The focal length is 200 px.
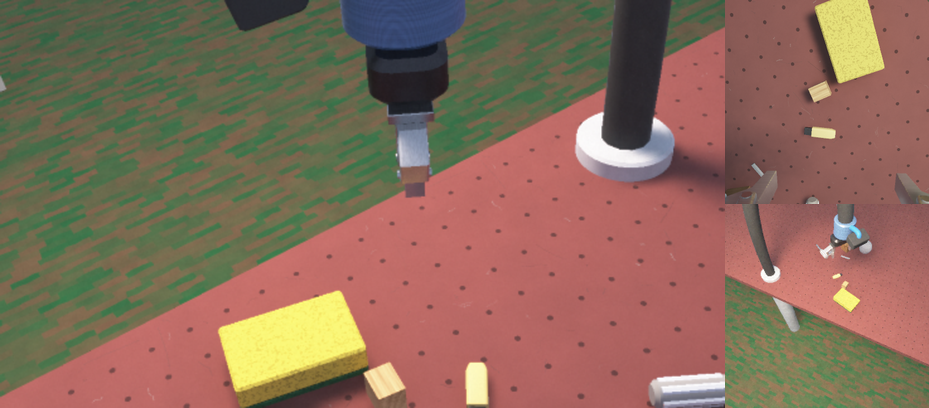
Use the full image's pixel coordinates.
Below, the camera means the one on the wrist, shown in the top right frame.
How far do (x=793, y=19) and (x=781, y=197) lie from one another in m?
0.29

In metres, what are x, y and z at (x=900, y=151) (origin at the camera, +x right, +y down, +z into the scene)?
(0.120, 0.081, 0.320)

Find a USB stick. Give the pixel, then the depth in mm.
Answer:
(820, 132), 313 mm

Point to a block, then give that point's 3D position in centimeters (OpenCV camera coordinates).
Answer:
(819, 91), at (-1.0, -1.4, 28.9)

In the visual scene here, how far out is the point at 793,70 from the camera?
311mm

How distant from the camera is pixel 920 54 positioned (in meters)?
0.29

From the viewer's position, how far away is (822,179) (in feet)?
1.11

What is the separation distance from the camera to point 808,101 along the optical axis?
12.49 inches

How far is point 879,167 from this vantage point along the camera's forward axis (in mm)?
327

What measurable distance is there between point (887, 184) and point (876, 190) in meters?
0.02

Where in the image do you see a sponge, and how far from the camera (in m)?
(850, 35), 0.270 m

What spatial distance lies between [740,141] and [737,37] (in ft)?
0.53

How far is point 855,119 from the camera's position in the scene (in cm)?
31.7

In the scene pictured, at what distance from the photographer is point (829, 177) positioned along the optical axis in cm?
33.6

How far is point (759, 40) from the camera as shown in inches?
12.13

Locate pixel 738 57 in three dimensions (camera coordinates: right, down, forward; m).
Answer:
(-0.131, -0.065, 0.314)
